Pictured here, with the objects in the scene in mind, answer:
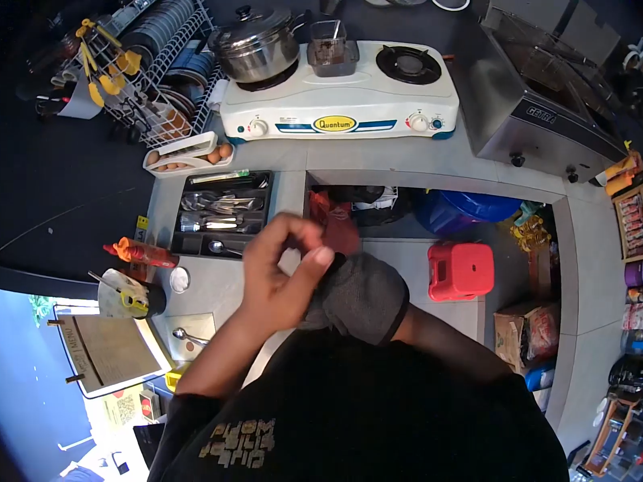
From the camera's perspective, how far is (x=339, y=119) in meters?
0.610

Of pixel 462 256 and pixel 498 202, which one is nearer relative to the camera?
pixel 498 202

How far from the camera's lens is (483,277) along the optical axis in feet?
3.599

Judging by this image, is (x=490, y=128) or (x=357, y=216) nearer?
(x=490, y=128)

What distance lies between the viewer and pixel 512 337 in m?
0.917

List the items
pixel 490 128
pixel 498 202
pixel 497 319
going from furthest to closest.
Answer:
pixel 497 319 > pixel 498 202 > pixel 490 128

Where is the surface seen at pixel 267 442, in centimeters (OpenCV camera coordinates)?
(-5.0, 16.7, 15.2)

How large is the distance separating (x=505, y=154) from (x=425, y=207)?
2.353ft

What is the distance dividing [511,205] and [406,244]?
76.8 centimetres

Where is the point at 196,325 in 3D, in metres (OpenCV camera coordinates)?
(-0.368, 0.239, 0.621)

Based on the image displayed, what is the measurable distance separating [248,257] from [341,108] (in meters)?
0.529

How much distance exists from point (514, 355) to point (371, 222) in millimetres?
1115

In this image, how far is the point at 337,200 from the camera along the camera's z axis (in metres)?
1.036

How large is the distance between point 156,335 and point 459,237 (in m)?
1.562

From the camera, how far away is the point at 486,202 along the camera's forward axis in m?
0.828

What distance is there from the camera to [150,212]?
73.1 cm

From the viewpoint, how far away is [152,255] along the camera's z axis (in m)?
0.566

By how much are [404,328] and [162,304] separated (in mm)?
719

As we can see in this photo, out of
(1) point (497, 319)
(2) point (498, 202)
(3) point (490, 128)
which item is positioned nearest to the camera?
(3) point (490, 128)

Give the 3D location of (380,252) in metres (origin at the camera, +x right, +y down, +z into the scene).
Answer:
(0.362, 0.070, 1.503)

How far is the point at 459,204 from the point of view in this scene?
0.874 metres

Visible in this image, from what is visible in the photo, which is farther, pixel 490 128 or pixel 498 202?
pixel 498 202

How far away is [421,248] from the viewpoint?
4.908ft
